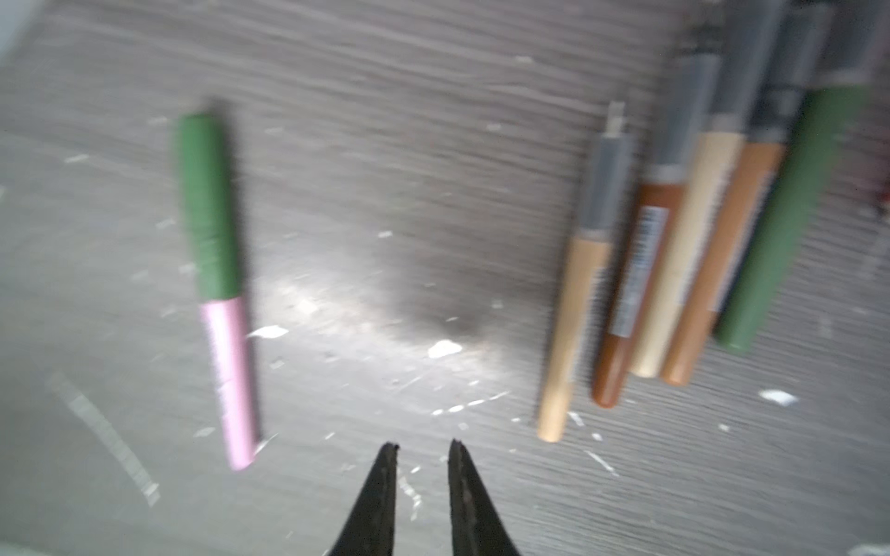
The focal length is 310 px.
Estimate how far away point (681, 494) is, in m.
0.14
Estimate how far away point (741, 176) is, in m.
0.09
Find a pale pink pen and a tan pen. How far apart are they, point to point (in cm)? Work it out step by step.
Pale pink pen: at (208, 211), depth ≈ 10.5 cm
Tan pen: at (610, 153), depth ≈ 9.8 cm
Gap in the image plane ≈ 13.3 cm
Depth gap = 10.5 − 9.8 = 0.7 cm
Distance = √(gap in the image plane² + depth gap²) = √(13.3² + 0.7²) = 13.3 cm
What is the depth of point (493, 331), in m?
0.12
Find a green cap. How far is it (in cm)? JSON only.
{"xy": [202, 161], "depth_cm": 10.0}
